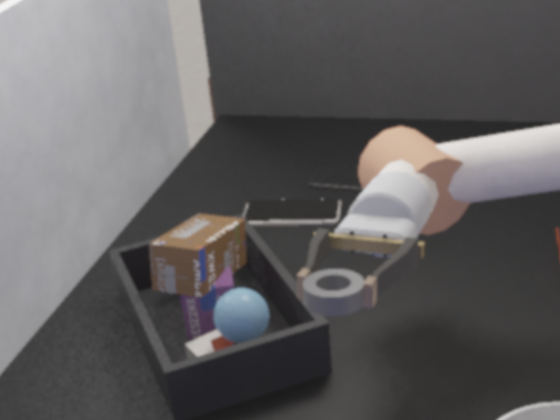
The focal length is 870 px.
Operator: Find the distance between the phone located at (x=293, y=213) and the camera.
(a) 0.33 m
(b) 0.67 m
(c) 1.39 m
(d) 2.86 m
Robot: (c)
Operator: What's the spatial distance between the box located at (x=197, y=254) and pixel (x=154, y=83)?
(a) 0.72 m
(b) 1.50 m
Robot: (a)
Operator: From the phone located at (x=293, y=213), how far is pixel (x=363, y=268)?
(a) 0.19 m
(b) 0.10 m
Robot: (a)
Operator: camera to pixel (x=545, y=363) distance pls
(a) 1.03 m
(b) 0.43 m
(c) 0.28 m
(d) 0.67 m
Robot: (a)
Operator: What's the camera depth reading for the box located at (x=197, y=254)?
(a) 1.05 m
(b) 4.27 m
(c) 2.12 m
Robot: (a)
